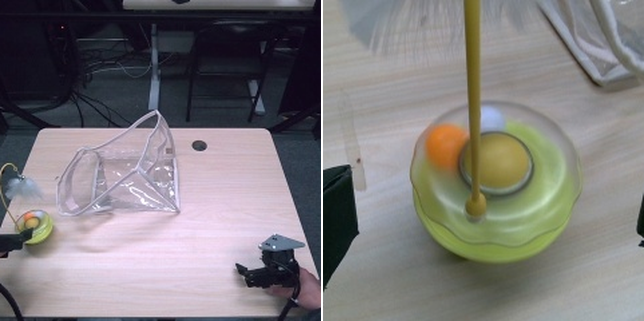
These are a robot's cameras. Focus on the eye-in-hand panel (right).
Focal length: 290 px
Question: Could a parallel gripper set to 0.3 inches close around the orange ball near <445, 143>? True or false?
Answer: False.

